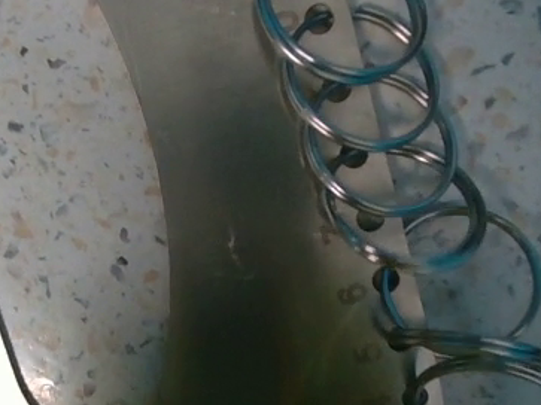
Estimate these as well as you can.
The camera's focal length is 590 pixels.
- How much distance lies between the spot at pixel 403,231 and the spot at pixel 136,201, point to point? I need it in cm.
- Approx. 4.2 centimetres.
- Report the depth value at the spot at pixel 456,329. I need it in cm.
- Approx. 9.6 centimetres.
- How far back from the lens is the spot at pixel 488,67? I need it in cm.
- Approx. 9.1 centimetres.
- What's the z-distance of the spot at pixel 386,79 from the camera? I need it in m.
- Approx. 0.089 metres.
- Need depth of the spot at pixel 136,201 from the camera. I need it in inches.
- Approx. 3.5 inches.
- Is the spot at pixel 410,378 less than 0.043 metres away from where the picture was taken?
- No.
